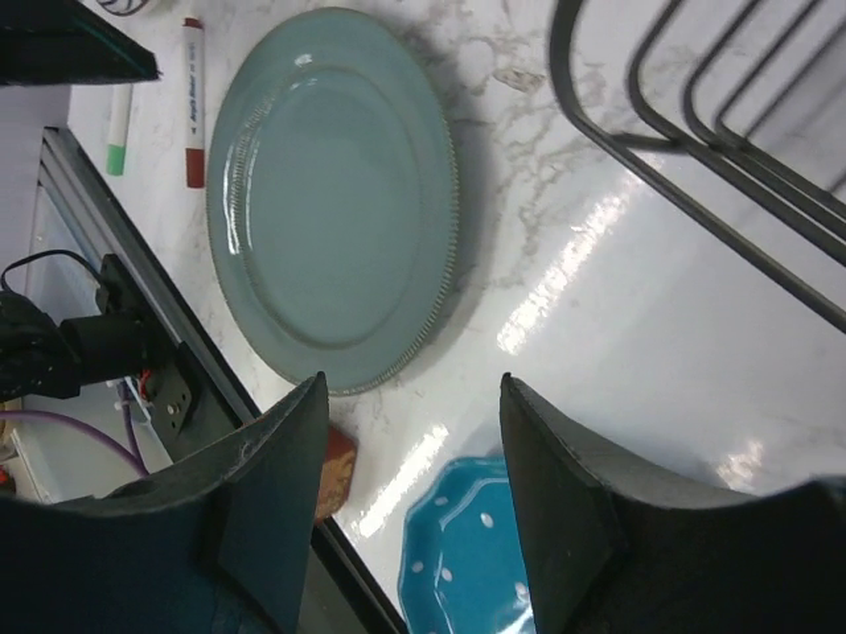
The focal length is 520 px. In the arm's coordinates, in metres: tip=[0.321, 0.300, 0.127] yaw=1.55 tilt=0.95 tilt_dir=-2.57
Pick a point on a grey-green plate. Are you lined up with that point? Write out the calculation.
Grey-green plate: pixel (337, 197)
Spot straight below the gripper: (566, 339)
Offset right in the picture: about -0.148 m
Offset up in the picture: about 0.074 m
Picture right, in the arm's axes = (cos(yaw), sin(yaw)) = (cos(1.55), sin(1.55)) = (0.021, 1.000)
Picture up, in the arm's axes = (-sin(yaw), cos(yaw)) = (-1.000, 0.021)
Move = offset right * picture right + offset up * picture up = -0.148 * (0.021, 1.000) + 0.074 * (-1.000, 0.021) = (-0.077, -0.146) m
New position = tip + move = (0.321, 0.300) + (-0.077, -0.146) = (0.244, 0.154) m
Length of the move = sqrt((-0.077)^2 + (-0.146)^2) = 0.165 m
Lined up (within 0.02 m)? 0.165 >= 0.02, so no
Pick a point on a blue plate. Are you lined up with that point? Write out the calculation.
Blue plate: pixel (463, 555)
Spot straight below the gripper: (566, 339)
Offset right in the picture: about -0.053 m
Offset up in the picture: about -0.125 m
Picture right, in the arm's axes = (cos(yaw), sin(yaw)) = (cos(1.55), sin(1.55)) = (0.021, 1.000)
Picture up, in the arm's axes = (-sin(yaw), cos(yaw)) = (-1.000, 0.021)
Move = offset right * picture right + offset up * picture up = -0.053 * (0.021, 1.000) + (-0.125) * (-1.000, 0.021) = (0.124, -0.056) m
New position = tip + move = (0.321, 0.300) + (0.124, -0.056) = (0.445, 0.244) m
Length of the move = sqrt(0.124^2 + (-0.056)^2) = 0.136 m
Lined up (within 0.02 m)? 0.136 >= 0.02, so no
